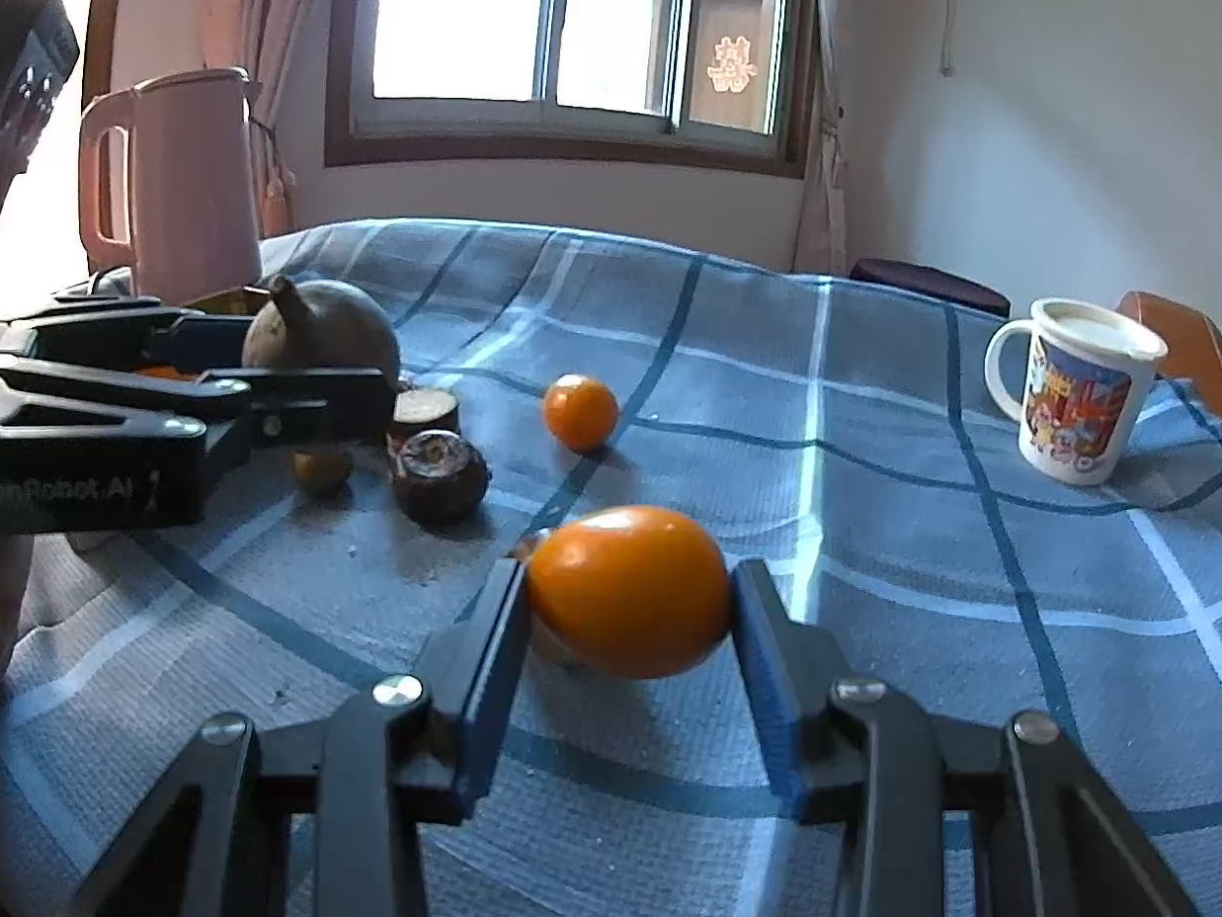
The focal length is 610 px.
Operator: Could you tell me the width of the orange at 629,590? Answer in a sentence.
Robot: It's about 3.6 centimetres across.
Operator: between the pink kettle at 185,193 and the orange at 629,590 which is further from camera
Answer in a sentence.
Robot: The pink kettle is the more distant one.
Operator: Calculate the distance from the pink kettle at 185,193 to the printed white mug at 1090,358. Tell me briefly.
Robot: ~68.4 centimetres
